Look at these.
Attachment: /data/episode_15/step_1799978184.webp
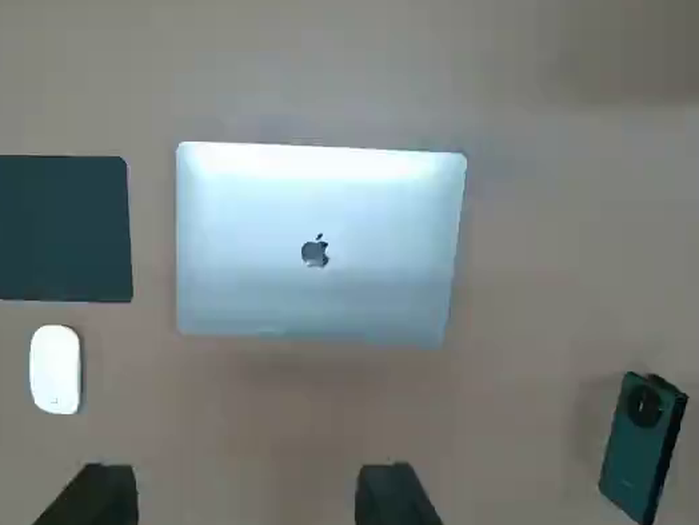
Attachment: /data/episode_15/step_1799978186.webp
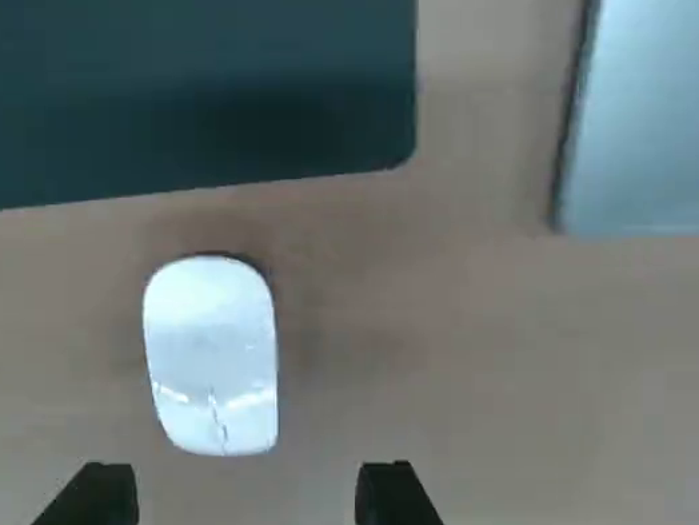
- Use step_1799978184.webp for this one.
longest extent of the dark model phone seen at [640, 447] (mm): 160
